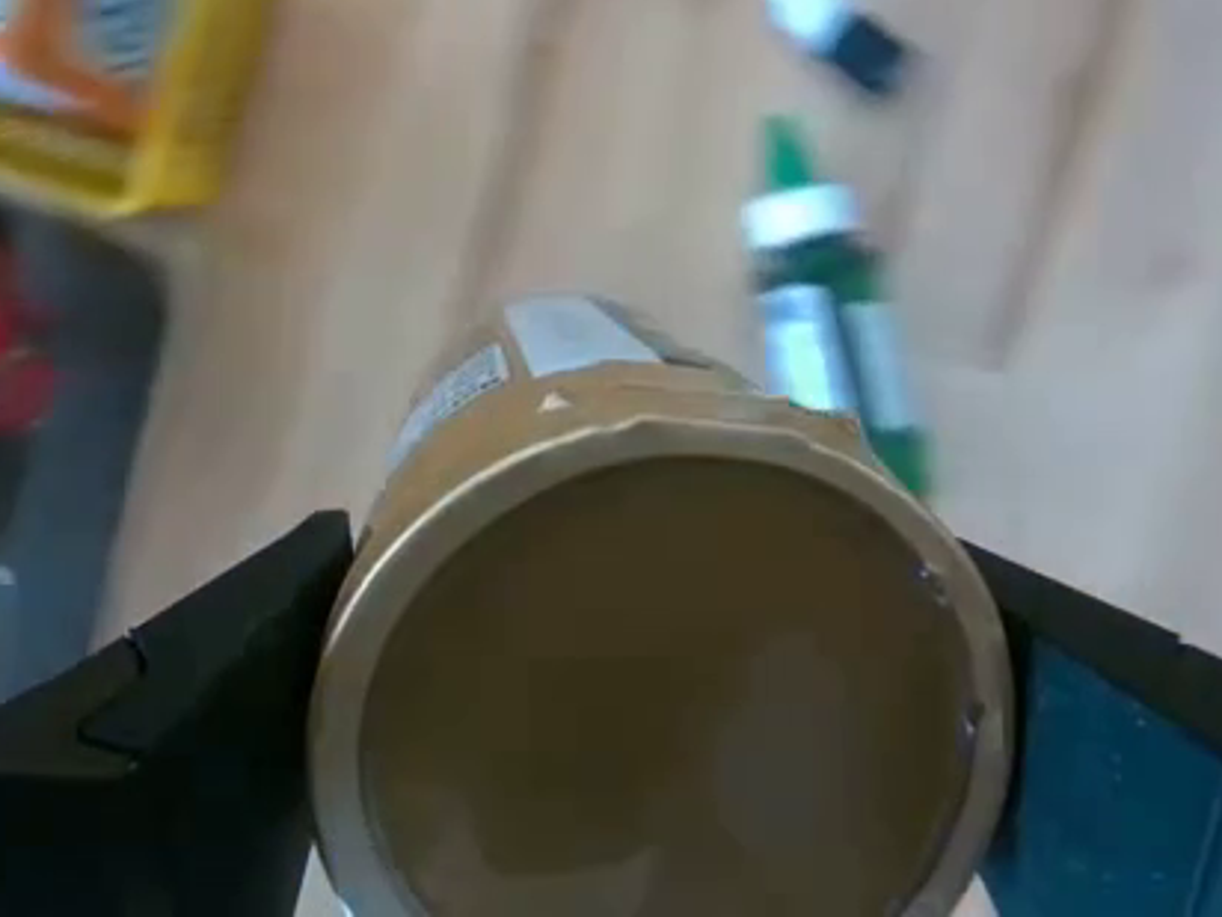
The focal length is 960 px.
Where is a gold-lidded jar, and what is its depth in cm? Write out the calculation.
Location: (662, 710)
Opposite edges: (339, 606), (992, 606)
Size in the image = 992 - 339 = 653 px
True size ≈ 5.3 cm
Distance = focal length × true size / size in the image = 960 × 5.3 / 653 = 7.8 cm
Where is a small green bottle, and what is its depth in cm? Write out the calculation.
Location: (834, 354)
Opposite edges: (767, 327), (882, 297)
Size in the image = √((882 - 767)² + (327 - 297)²) = 119 px
True size ≈ 3.3 cm
Distance = focal length × true size / size in the image = 960 × 3.3 / 119 = 26.6 cm
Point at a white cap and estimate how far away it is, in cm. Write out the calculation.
Location: (802, 215)
Opposite edges: (742, 227), (855, 203)
Size in the image = √((855 - 742)² + (227 - 203)²) = 116 px
True size ≈ 3.3 cm
Distance = focal length × true size / size in the image = 960 × 3.3 / 116 = 27.3 cm
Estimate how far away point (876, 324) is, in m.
0.269
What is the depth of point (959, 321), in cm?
29.1
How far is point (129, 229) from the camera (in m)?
0.358
